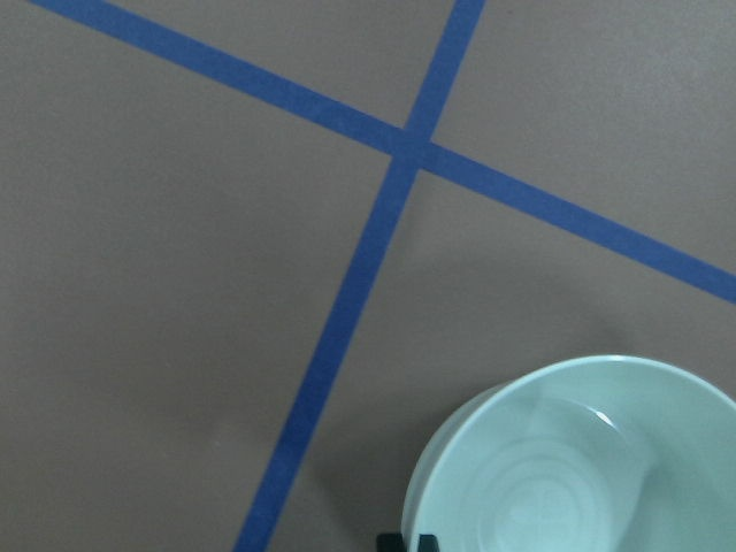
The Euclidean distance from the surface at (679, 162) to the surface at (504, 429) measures 12.0 centimetres.
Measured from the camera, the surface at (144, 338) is 18.0 centimetres away.
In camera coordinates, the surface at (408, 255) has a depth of 18.7 centimetres.
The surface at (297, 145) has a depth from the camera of 18.5 centimetres.
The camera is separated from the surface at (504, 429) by 19.2 centimetres.
